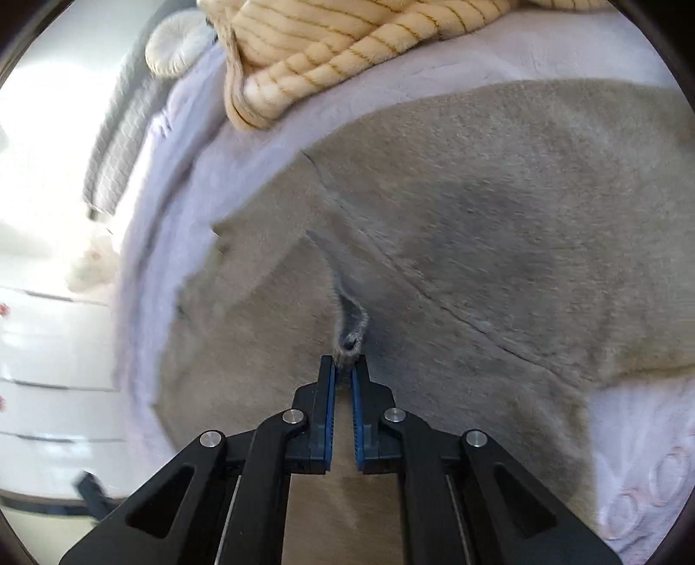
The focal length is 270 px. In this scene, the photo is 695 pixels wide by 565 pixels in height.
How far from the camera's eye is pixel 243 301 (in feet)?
0.61

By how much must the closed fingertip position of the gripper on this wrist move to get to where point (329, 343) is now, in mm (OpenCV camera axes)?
(-7, -13, 6)

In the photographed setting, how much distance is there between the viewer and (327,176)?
0.489ft

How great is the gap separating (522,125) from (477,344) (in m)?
0.11

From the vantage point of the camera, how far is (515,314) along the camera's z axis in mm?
90

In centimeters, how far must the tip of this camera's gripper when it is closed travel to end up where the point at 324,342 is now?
1.8

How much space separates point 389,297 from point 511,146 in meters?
0.10

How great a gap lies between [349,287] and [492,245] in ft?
0.23

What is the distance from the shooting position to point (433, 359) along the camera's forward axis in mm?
108

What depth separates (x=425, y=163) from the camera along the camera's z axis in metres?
0.12

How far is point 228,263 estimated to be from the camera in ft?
0.68

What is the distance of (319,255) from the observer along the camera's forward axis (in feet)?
0.47

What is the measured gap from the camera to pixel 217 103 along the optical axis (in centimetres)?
29.4

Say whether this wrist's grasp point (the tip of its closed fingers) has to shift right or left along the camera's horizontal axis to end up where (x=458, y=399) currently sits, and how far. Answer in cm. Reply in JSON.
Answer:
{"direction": "right", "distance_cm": 4.8}

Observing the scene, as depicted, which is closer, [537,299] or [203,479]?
[203,479]

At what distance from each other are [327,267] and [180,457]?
0.11 metres

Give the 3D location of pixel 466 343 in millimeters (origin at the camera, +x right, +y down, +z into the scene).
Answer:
(51, 19, 100)

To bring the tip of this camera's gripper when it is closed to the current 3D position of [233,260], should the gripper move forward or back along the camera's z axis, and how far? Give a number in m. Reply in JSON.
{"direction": "forward", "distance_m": 0.074}

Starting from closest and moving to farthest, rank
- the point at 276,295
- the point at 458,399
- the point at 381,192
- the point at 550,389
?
the point at 550,389 < the point at 458,399 < the point at 381,192 < the point at 276,295

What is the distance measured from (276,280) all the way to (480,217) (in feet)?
0.40

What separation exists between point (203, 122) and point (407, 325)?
423mm

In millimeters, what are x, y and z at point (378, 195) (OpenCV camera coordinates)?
(19, -52, 129)

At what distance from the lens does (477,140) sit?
0.340 ft

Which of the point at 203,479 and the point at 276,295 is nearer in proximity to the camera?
the point at 203,479

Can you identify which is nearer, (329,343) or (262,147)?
(329,343)

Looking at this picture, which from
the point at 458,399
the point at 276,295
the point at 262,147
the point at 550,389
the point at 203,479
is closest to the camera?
the point at 203,479

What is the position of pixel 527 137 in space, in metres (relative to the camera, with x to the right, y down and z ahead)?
(0.088, -0.075, 0.087)
